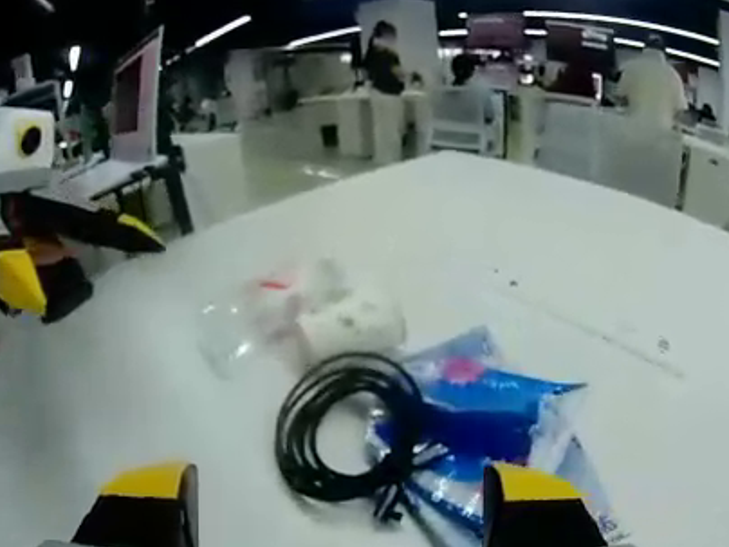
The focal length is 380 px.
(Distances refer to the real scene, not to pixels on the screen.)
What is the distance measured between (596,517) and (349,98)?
14.560 ft

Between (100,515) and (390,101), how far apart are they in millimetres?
3810

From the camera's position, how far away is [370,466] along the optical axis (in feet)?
0.794

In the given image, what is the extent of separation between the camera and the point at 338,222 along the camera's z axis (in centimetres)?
63.6

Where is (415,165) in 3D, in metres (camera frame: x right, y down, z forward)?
(0.135, -0.280, 0.957)

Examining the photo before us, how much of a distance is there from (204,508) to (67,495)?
129 mm

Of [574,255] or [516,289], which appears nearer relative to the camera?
[516,289]

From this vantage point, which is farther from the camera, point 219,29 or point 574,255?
point 219,29

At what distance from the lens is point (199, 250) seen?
23.32 inches

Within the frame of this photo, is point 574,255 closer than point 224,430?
No

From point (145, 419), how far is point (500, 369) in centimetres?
31.0

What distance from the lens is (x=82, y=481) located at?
0.211 m

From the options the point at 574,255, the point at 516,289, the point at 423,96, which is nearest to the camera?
the point at 516,289

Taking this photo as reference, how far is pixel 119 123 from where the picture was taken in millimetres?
666

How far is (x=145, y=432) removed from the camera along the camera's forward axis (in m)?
0.265

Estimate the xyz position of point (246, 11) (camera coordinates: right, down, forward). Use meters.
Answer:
(-1.579, -3.803, 4.357)

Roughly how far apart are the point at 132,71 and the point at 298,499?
2.624ft

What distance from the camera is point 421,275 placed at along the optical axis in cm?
46.9

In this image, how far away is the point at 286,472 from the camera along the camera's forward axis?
23.0 centimetres

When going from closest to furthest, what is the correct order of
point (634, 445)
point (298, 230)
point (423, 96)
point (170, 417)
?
point (634, 445), point (170, 417), point (298, 230), point (423, 96)

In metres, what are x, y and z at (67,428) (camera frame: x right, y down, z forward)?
(-0.279, 0.144, 0.258)

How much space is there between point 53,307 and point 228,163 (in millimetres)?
1741

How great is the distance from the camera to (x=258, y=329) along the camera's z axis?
35.4cm
